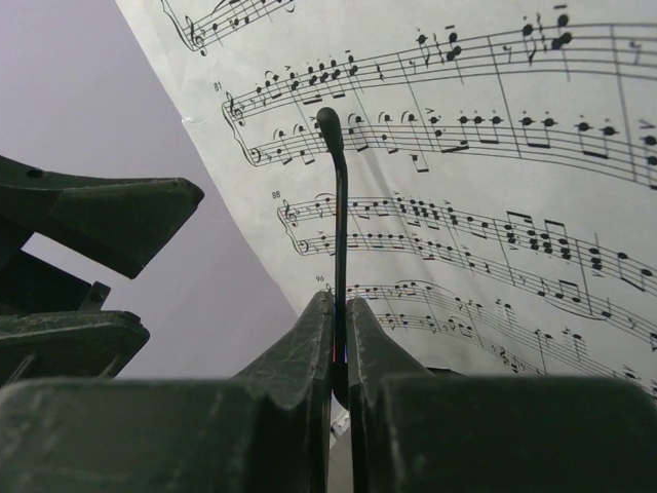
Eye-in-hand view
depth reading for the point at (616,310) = 9.5 centimeters
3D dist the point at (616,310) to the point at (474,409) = 8.3 centimeters
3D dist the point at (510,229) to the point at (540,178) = 1.9 centimeters
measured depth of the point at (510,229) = 10.6 centimeters
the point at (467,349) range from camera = 16.3 centimeters
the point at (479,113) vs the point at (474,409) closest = The point at (474,409)
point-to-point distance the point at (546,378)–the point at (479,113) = 7.2 centimeters
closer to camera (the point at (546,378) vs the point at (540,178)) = The point at (546,378)
